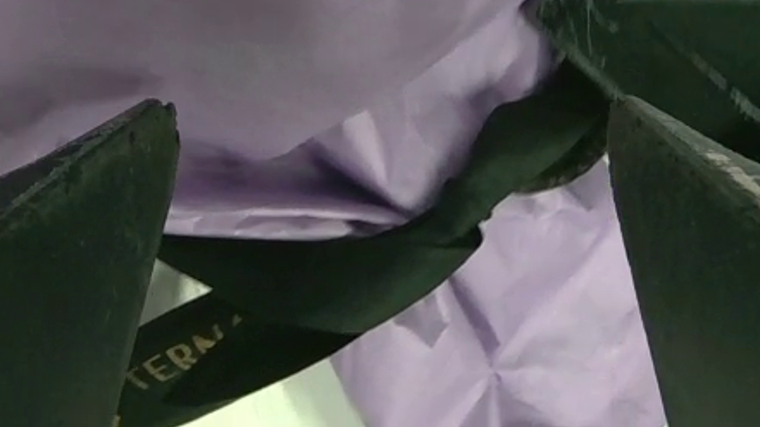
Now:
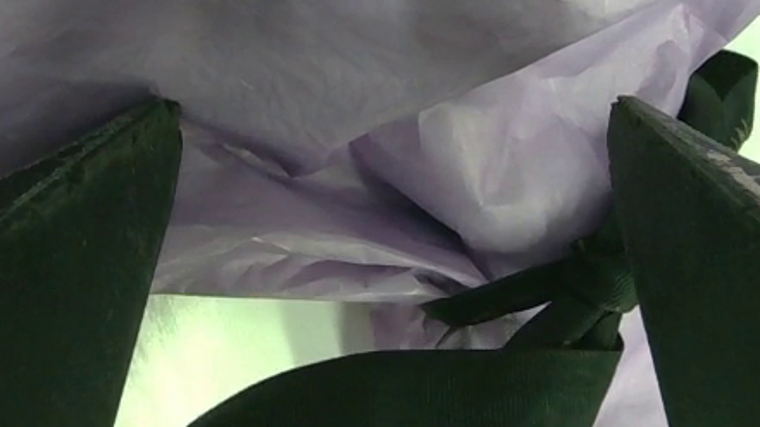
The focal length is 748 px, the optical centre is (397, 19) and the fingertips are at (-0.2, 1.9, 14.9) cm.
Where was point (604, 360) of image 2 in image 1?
[465, 252]
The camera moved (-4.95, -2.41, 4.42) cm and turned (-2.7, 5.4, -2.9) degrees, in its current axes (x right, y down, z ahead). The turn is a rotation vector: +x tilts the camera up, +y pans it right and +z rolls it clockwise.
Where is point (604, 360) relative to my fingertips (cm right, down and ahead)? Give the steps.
Same point in image 1: (465, 252)
Lens distortion: small
With the camera's turn undone = (465, 252) rotated by (2.7, -5.4, 2.9) degrees = (383, 214)
Shift in x = 383 - 604 = -221 px
Pixels from centre = 383 - 397 = -14 px
Depth = (focal length · move right - pixels from centre · move ahead) / shift = (748 · (-4.95) - (-14) · 4.42) / (-221) = (-3702.6 - (-61.88)) / (-221) = -3640.72 / (-221) = 16.5 cm
Right of the camera = (x - centre x) · depth / focal length = (604 - 397) · 16.5 / 748 = 4.6 cm
Down from the camera = (y - centre y) · depth / focal length = (360 - 19) · 16.5 / 748 = 7.5 cm
Offset = (right, down, depth) - fingertips = (4.6, 7.5, 16.5) - (-0.2, 1.9, 14.9) = (4.8, 5.6, 1.6) cm
Between the fingers? no
